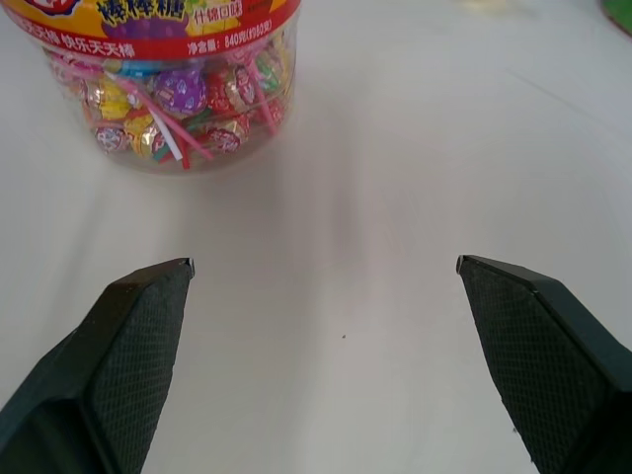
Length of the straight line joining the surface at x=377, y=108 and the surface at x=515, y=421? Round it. approximately 0.22 meters
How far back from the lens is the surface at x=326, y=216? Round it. approximately 0.21 meters
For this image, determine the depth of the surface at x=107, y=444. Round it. approximately 0.06 meters
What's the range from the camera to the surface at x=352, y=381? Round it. approximately 0.17 meters
